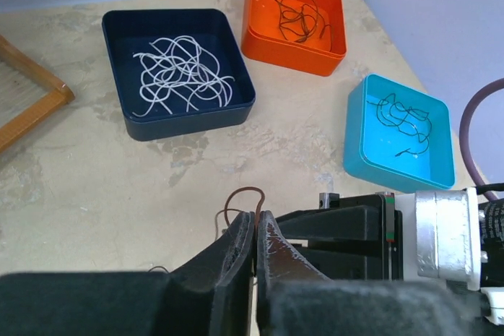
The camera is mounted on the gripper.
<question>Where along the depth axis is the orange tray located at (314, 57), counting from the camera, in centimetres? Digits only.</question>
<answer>55</answer>
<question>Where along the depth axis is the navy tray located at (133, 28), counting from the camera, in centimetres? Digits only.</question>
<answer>47</answer>
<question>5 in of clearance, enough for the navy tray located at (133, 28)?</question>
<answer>no</answer>
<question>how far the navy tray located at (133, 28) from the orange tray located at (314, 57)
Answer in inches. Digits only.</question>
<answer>12</answer>
